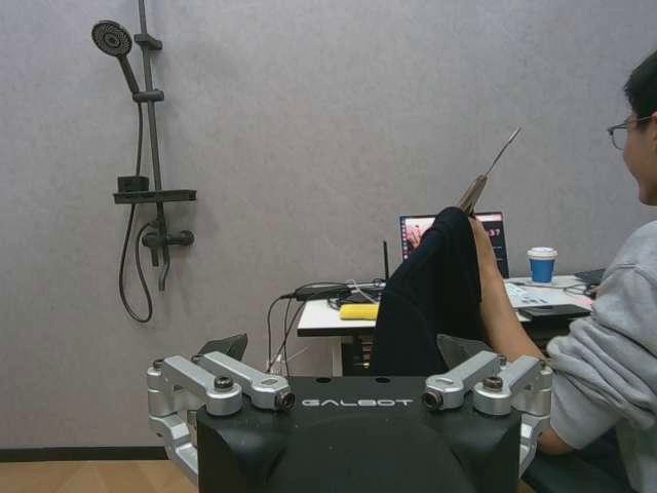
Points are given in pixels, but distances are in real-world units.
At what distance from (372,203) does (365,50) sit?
0.542m

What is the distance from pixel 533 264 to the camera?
1322 mm

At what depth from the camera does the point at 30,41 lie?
1.494m

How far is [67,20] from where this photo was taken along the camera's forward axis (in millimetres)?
1475

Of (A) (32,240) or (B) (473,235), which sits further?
(A) (32,240)

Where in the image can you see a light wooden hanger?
[472, 191]

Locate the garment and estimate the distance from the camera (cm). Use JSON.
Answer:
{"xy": [428, 298], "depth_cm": 52.5}

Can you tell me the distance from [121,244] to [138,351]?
43.9 centimetres

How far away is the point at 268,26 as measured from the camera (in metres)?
1.436

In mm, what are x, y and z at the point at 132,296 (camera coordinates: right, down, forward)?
(-764, 185, 1604)

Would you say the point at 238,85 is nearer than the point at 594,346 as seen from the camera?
No

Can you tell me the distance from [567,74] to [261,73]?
3.529 feet

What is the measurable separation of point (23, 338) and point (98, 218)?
61.6 centimetres

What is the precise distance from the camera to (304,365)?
62.43 inches

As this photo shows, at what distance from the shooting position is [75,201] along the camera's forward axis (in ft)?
5.136

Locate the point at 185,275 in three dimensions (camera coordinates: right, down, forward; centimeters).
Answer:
(-54.6, 10.2, 158.1)

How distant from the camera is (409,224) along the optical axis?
1.314 meters

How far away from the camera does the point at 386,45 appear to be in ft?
4.664
